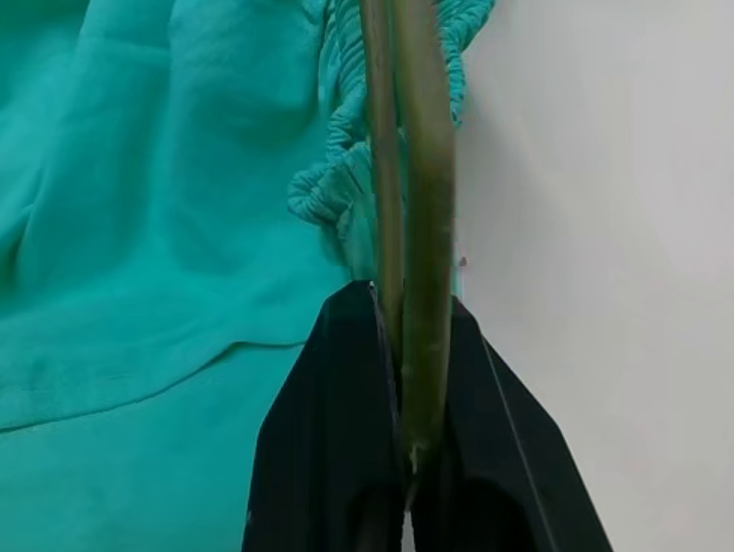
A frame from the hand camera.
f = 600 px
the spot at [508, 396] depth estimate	6.8 centimeters.
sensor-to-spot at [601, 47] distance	23.3 centimeters.
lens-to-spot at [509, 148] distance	21.1 centimeters.
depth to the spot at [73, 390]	12.3 centimeters.
